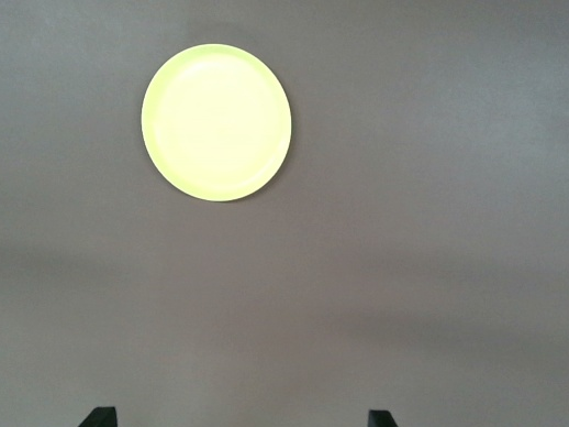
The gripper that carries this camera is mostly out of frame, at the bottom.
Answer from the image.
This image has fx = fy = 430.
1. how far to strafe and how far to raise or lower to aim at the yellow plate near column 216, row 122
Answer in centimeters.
Left 5.9 cm; up 19.6 cm.
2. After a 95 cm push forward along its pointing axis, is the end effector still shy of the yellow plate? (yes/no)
No.
